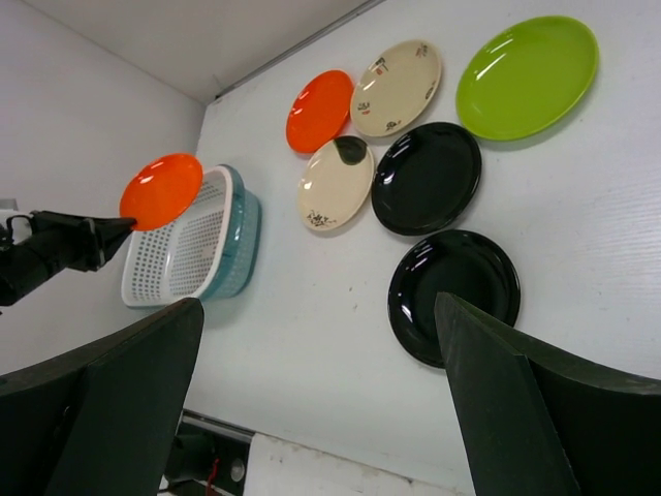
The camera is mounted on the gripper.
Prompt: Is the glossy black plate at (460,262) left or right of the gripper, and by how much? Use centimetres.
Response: right 14.4 cm

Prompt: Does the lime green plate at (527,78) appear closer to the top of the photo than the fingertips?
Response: yes

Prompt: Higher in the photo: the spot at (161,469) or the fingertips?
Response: the fingertips

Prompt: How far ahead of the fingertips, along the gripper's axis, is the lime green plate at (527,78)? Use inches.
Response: 14.1 in

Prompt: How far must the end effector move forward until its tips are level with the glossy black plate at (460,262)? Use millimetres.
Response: 193 mm

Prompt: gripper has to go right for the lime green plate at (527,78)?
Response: yes

